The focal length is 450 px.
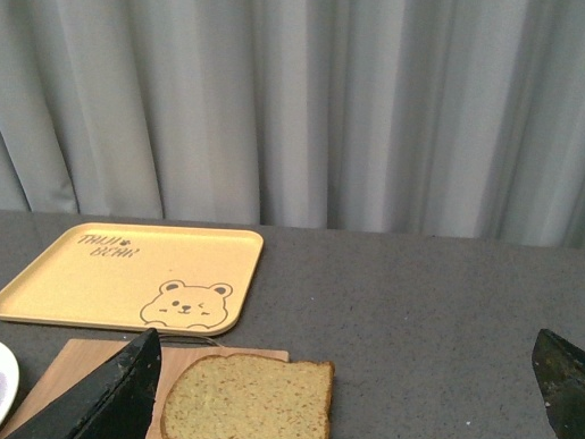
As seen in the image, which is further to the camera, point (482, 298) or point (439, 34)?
point (439, 34)

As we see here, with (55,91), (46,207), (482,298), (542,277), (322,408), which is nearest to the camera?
(322,408)

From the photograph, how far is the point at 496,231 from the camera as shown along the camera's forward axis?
736 millimetres

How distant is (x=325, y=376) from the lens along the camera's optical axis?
41.8 cm

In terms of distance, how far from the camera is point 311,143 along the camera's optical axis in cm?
66.8

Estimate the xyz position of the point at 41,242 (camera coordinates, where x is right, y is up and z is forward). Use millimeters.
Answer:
(-386, -35, 699)

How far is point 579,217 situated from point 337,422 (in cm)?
53.4

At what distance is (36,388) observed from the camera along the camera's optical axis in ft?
1.406

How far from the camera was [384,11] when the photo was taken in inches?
23.32

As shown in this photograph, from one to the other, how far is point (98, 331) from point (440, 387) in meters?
0.383

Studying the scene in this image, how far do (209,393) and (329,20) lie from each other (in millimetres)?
485

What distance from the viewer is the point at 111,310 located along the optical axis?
0.552 metres

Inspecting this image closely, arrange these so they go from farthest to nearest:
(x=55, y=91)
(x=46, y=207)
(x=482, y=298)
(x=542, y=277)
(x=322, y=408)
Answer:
(x=46, y=207)
(x=55, y=91)
(x=542, y=277)
(x=482, y=298)
(x=322, y=408)

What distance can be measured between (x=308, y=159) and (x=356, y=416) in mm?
384

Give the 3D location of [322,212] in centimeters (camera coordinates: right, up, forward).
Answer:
(4.8, 1.0, 73.1)

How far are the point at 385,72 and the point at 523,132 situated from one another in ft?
0.744

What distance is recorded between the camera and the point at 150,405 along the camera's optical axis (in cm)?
9.3

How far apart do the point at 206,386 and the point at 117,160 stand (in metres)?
0.424

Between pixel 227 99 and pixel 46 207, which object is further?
pixel 46 207

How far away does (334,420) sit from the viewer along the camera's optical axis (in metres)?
0.409

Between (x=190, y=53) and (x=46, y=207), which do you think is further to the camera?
(x=46, y=207)

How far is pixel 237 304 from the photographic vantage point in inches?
21.89

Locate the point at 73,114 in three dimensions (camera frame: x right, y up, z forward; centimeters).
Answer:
(-33.2, 15.9, 69.4)
